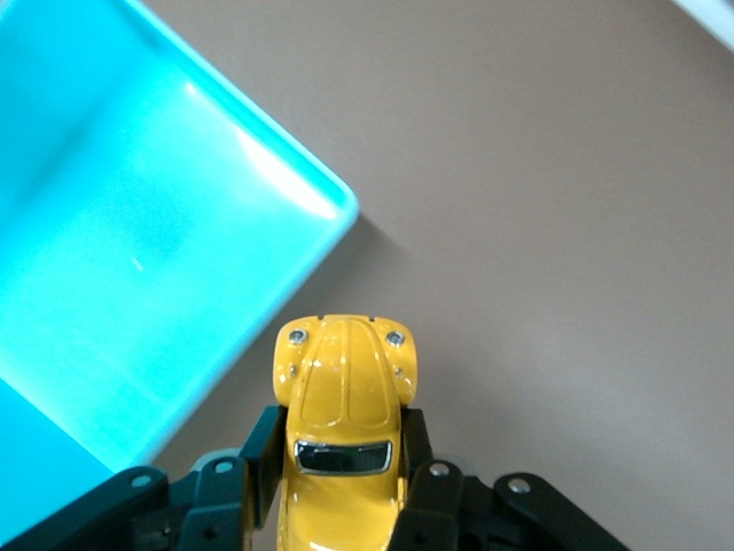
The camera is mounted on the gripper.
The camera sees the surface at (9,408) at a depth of 36.2 centimetres.
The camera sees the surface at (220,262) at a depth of 36.9 centimetres.
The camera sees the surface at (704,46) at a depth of 35.1 centimetres.
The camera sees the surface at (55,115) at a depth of 34.1 centimetres.
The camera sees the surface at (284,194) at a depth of 36.4 centimetres.
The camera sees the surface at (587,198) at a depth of 36.0 centimetres.
